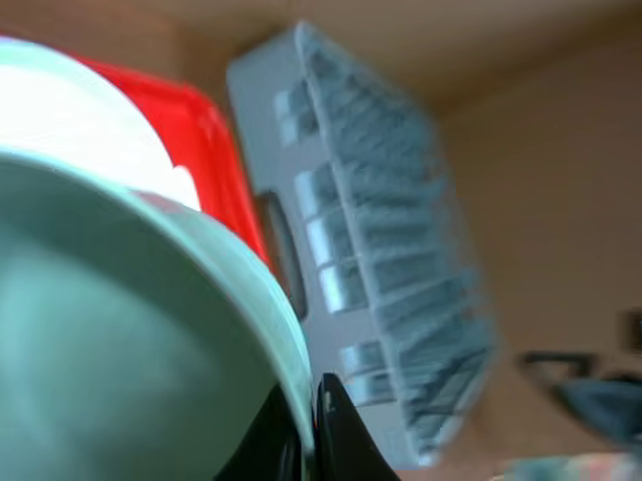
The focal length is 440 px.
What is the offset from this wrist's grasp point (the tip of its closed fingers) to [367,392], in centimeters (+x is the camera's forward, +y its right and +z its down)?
(33.9, 4.9, 11.8)

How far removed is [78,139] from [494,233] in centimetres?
86.3

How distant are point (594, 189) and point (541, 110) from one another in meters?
0.195

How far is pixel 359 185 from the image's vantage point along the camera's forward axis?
56.6cm

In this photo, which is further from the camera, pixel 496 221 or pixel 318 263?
pixel 496 221

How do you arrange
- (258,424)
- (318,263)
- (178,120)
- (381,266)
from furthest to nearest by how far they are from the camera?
(381,266)
(318,263)
(178,120)
(258,424)

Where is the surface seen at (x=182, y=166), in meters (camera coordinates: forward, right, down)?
(0.391, -0.125, -0.067)

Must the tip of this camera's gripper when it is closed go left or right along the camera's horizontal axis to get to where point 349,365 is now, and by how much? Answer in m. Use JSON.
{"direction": "right", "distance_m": 0.032}

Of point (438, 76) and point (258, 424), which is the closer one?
point (258, 424)

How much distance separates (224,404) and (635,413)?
0.354m

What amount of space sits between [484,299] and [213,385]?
36.07 inches

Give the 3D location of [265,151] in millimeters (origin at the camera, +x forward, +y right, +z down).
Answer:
(480, -61, -98)

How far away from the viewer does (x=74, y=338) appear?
12.2cm

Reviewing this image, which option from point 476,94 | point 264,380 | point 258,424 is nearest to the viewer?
point 258,424

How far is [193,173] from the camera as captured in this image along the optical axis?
0.400 m

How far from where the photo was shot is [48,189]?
108 millimetres

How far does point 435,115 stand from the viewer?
96.0 centimetres

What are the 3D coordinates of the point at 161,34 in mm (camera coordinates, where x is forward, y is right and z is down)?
(424, -158, -204)

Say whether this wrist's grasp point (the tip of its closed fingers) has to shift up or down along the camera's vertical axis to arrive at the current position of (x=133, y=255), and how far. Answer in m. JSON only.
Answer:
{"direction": "up", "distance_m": 0.030}

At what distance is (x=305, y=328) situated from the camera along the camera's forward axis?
46.3 centimetres

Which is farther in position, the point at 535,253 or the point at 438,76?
the point at 535,253

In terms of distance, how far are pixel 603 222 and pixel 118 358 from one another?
0.974 m

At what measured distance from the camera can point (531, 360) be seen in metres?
0.446

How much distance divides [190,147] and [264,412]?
37.3 centimetres

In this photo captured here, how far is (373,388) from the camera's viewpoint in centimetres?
43.1

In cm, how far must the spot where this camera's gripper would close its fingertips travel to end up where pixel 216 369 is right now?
3.9

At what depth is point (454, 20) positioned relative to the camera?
24.15 inches
